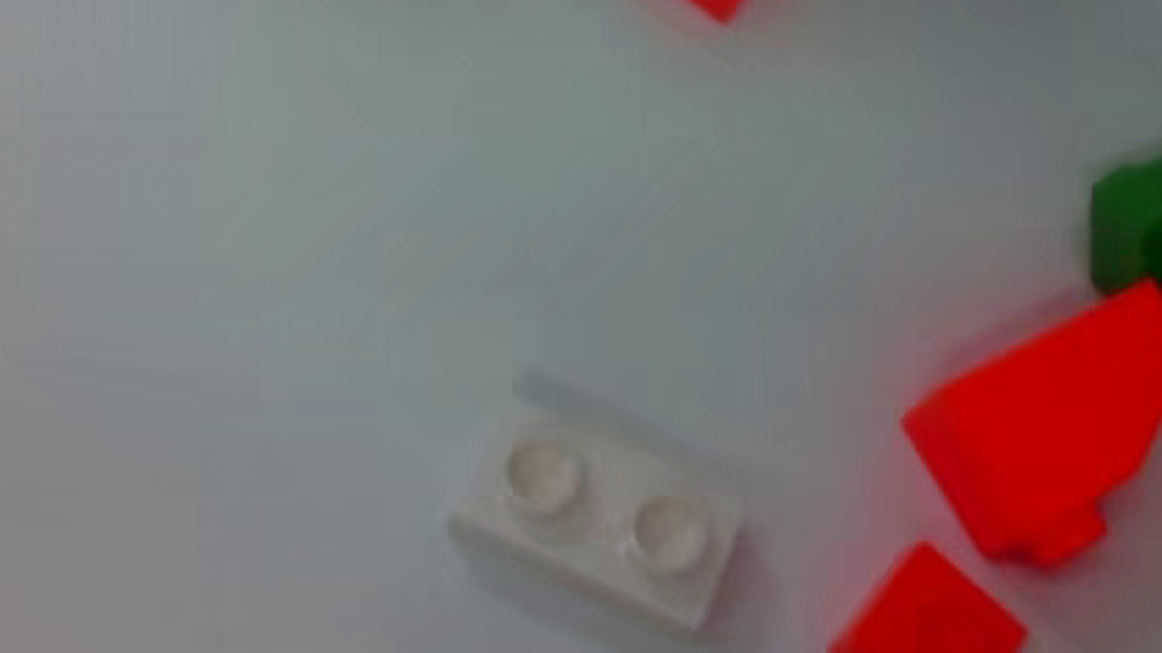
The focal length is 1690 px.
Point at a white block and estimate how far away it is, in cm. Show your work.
Pixel: (623, 525)
Opposite edges: (483, 462), (723, 571)
Apparent size = sqrt((723 - 483)**2 + (571 - 462)**2) = 264 px
Real size ~ 3.0 cm
Depth = focal length * real size / apparent size = 1690 * 3.0 / 264 = 19.2 cm
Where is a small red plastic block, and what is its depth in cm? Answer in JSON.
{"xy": [933, 640], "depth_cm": 19.3}
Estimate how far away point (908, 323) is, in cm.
21.5
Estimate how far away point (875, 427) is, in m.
0.21
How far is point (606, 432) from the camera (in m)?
0.20
